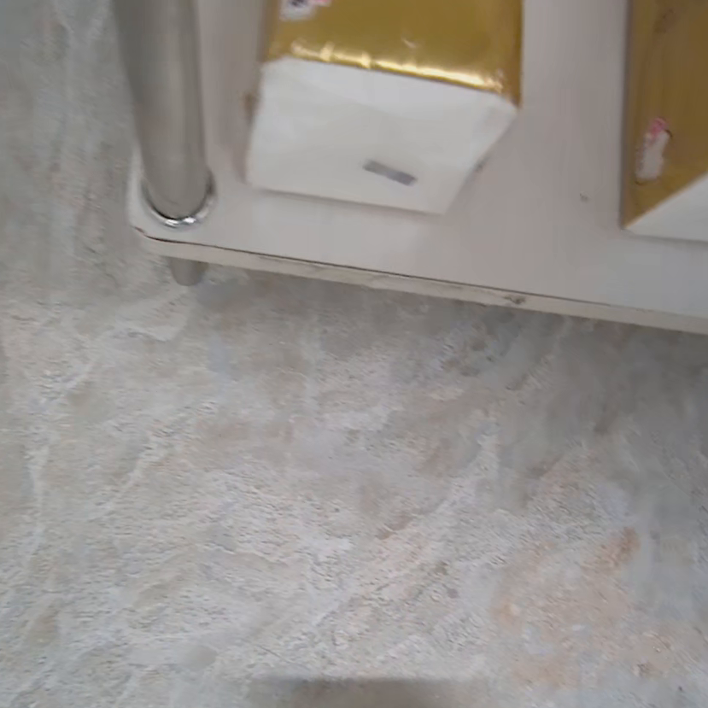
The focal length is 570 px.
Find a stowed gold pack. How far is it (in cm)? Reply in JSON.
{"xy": [389, 91], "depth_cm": 17.0}
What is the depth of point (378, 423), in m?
0.29
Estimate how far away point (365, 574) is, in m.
0.29
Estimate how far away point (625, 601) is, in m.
0.30
